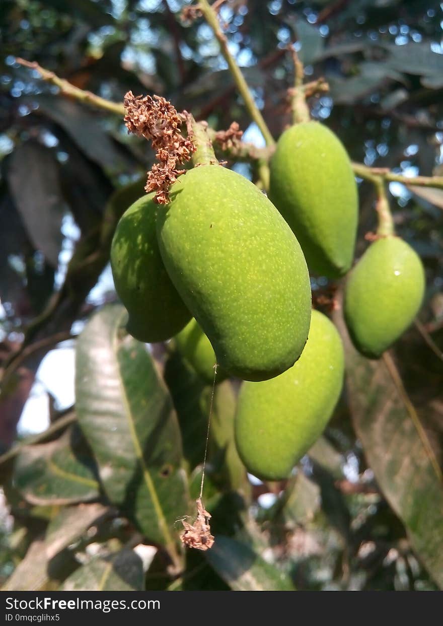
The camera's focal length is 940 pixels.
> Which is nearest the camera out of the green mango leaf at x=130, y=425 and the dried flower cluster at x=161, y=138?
The dried flower cluster.
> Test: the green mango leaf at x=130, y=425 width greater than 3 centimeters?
Yes.
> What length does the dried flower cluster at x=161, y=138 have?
Around 5 centimeters.
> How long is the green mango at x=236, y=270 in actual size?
Around 8 centimeters.
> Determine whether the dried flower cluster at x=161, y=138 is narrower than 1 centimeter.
No.
